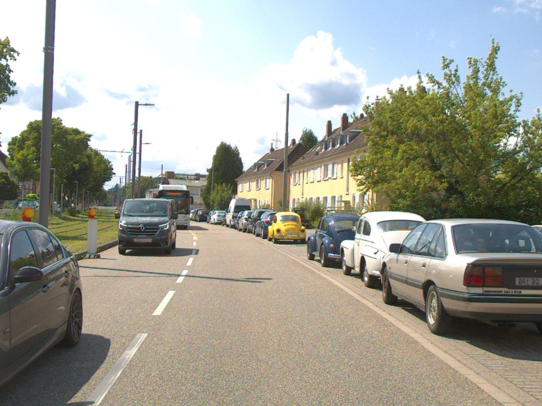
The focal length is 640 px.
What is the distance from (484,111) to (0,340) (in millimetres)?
31923

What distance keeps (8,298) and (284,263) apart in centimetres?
1439

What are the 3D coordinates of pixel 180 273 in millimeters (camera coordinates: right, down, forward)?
(-2272, 1683, 16084)

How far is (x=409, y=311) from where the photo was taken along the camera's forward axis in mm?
10003

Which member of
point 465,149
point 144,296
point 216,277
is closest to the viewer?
point 144,296

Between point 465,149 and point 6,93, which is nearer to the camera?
point 465,149

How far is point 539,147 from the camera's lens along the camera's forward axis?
3359 cm

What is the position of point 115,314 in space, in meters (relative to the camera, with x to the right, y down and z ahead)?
(-2.33, 1.59, 9.55)

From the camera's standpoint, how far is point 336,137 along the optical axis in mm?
60621

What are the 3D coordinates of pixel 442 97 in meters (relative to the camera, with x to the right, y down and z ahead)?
(9.17, -5.36, 34.44)

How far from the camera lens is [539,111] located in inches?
1309

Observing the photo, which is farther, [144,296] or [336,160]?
[336,160]

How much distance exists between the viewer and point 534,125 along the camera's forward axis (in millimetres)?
33802

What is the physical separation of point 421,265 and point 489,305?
1.72 metres

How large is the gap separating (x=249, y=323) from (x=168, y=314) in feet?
4.66

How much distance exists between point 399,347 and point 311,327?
1577 mm

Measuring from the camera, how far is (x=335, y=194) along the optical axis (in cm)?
5680

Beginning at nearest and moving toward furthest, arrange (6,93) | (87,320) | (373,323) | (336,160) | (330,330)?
(87,320) < (330,330) < (373,323) < (6,93) < (336,160)

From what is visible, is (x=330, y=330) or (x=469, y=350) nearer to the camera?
(x=469, y=350)

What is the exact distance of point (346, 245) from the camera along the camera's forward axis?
15771 mm

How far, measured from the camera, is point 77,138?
232 ft

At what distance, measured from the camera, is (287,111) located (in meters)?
52.7

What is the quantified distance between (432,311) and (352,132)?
162ft
